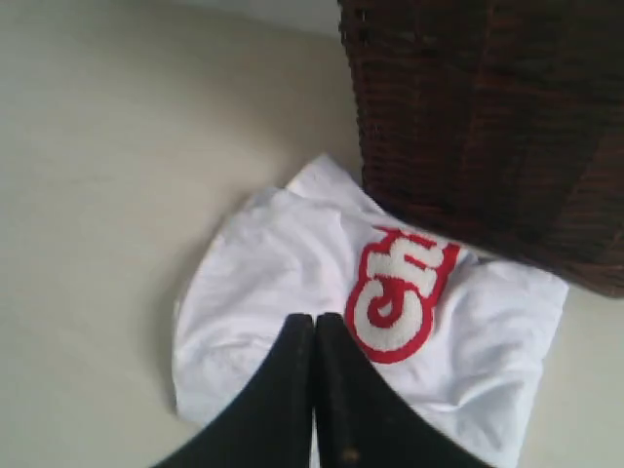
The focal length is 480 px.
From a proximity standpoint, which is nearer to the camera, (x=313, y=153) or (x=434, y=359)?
(x=434, y=359)

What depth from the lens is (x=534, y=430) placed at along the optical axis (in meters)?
0.377

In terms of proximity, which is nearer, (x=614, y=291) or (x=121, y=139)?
(x=614, y=291)

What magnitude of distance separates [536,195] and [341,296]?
18.8 cm

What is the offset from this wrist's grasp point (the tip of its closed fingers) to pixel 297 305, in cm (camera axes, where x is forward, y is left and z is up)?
(32.9, 1.3, -5.1)

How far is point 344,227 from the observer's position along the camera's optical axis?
0.487m

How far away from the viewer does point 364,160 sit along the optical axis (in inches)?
18.44

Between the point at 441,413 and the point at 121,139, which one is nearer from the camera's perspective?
the point at 441,413

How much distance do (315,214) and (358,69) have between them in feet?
0.594

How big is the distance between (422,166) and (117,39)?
1.844 feet

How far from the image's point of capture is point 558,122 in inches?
12.51

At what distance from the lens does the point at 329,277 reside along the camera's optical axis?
0.463 m

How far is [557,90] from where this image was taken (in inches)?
11.75

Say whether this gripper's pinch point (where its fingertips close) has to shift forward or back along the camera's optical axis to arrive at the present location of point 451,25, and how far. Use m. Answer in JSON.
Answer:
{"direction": "forward", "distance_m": 0.179}

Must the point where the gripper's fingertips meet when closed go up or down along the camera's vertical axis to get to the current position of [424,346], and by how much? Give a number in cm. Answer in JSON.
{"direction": "down", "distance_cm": 7.4}

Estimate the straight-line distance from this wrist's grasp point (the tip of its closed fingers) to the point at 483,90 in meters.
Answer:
0.263

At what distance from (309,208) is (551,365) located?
26.4 cm

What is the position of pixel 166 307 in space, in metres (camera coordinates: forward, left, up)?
(0.482, 0.144, -0.093)

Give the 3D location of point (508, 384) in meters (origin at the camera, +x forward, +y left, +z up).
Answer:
(0.377, -0.154, -0.132)

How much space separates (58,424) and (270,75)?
47.3 cm

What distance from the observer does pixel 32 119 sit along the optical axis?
0.668m

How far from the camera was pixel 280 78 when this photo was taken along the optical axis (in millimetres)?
654

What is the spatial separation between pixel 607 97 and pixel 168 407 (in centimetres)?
40.7

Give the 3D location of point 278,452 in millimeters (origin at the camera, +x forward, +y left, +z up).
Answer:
(63, 4, -31)

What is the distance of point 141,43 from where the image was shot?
73.7 cm
